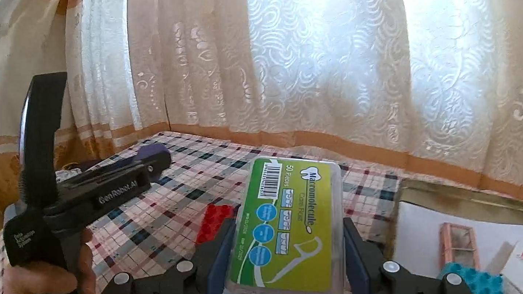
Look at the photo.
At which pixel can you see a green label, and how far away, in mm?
[291, 226], 100 millimetres
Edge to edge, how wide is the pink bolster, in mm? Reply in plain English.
I don't see a pink bolster.
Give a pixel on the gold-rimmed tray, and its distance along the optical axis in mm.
[467, 201], 214 millimetres
